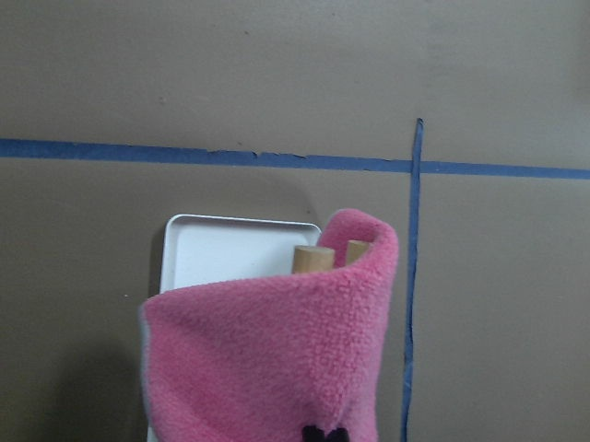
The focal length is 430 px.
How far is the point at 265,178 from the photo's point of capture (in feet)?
0.959

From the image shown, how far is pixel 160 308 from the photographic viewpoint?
0.201m

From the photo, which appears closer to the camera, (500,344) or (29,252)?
(29,252)

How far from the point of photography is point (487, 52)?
1.195ft

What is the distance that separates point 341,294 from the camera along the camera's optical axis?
0.151m

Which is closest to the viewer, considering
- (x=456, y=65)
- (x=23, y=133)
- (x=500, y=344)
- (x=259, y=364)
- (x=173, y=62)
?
(x=259, y=364)

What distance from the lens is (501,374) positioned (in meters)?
0.405

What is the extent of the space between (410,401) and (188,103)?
0.294 m

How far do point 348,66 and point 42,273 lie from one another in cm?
24.0

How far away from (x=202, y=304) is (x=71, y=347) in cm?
11.7

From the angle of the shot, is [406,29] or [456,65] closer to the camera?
[406,29]

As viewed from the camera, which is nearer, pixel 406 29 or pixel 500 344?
pixel 406 29

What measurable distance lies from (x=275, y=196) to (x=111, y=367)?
0.149m

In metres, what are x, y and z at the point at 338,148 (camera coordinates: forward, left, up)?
(0.313, -0.032, 0.055)

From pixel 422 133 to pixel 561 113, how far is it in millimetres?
170

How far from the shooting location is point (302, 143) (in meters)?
0.301

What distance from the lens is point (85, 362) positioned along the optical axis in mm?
255

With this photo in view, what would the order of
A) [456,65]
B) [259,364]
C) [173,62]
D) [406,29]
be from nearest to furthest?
[259,364] → [173,62] → [406,29] → [456,65]

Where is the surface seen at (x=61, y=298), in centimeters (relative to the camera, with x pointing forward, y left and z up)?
(24.7, 13.5, -4.4)

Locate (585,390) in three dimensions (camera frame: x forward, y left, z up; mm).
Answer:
(464, -316, -183)

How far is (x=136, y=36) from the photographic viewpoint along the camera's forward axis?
25.2 centimetres

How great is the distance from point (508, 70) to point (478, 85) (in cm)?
3.8

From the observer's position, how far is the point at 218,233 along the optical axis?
28.1 cm
